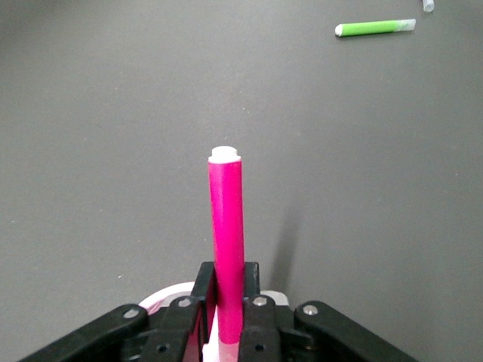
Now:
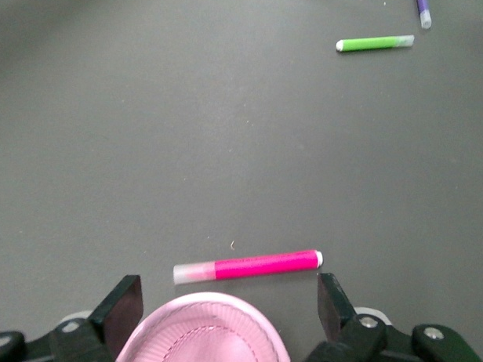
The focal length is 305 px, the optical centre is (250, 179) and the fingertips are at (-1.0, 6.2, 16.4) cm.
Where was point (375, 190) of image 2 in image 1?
[373, 178]
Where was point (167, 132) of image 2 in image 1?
[161, 120]
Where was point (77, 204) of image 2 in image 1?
[70, 193]
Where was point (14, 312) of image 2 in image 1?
[10, 301]
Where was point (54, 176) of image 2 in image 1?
[46, 165]
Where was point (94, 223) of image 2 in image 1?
[88, 212]
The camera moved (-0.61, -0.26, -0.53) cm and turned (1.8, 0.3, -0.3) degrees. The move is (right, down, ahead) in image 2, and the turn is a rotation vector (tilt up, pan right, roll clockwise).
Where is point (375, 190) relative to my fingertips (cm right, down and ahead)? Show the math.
Match in image 1: (373, 178)
Lens distortion: small
Without the rotation = (373, 178) rotated by (-1.8, -0.3, 0.3) degrees = (371, 188)
Parallax in x = 371 - 375 = -4 px, too small to triangulate
Depth ≈ 33.1 cm
Right of the camera = (x - centre x) · depth / focal length = (375 - 250) · 33.1 / 305 = 13.6 cm
Down from the camera = (y - centre y) · depth / focal length = (190 - 179) · 33.1 / 305 = 1.2 cm
Offset = (right, down, depth) - fingertips = (13.6, 1.2, 33.1) - (-1.0, 6.2, 16.4) = (14.6, -5.0, 16.7) cm
If I closed now, would that point be between the fingertips? no
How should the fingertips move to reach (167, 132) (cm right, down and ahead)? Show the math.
Match in image 1: (161, 120)
Lens distortion: small
Without the rotation = (161, 120) rotated by (-1.8, -0.3, 0.3) degrees = (160, 129)
Parallax in x = 160 - 167 = -7 px, too small to triangulate
Depth ≈ 35.3 cm
Right of the camera = (x - centre x) · depth / focal length = (167 - 250) · 35.3 / 305 = -9.6 cm
Down from the camera = (y - centre y) · depth / focal length = (132 - 179) · 35.3 / 305 = -5.4 cm
Offset = (right, down, depth) - fingertips = (-9.6, -5.4, 35.3) - (-1.0, 6.2, 16.4) = (-8.6, -11.6, 18.9) cm
If I closed now, would that point be between the fingertips? no
